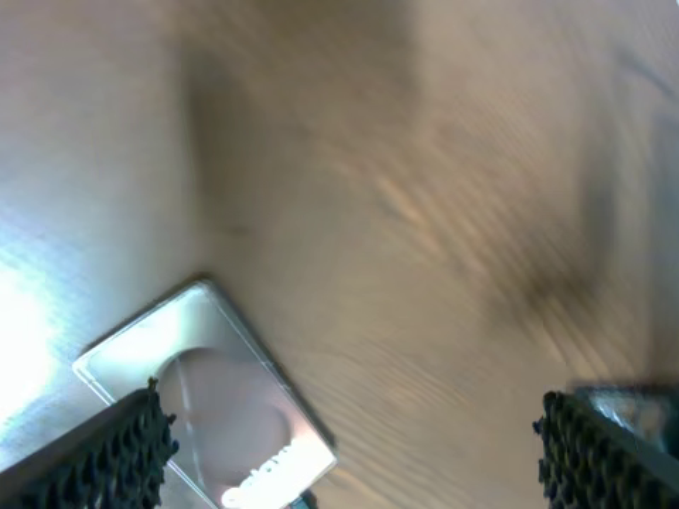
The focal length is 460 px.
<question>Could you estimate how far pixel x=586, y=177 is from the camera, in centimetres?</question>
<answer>39.9 centimetres</answer>
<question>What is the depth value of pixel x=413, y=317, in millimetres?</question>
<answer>341 millimetres</answer>
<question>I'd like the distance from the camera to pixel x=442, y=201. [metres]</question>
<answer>0.336 metres</answer>
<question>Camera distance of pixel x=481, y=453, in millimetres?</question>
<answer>395 millimetres</answer>
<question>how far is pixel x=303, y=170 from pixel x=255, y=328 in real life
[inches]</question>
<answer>4.1 inches</answer>
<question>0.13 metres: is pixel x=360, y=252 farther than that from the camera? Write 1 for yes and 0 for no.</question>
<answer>1</answer>
